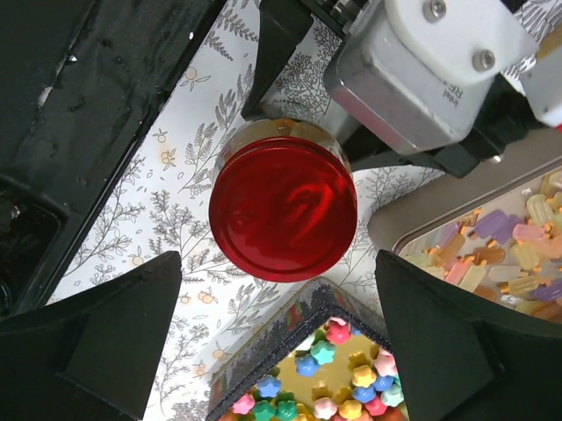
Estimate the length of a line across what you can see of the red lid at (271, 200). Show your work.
Actual size: about 6.0 cm
Edges: (210, 200), (356, 200)
Apparent size = 356 - 210 = 146 px
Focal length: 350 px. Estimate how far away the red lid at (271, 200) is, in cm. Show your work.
Depth = focal length * actual size / apparent size = 350 * 6.0 / 146 = 14.4 cm
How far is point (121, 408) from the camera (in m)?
0.094
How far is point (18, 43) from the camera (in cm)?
22.7
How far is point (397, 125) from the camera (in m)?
0.104
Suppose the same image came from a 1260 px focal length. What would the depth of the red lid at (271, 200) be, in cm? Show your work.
Depth = focal length * actual size / apparent size = 1260 * 6.0 / 146 = 51.8 cm
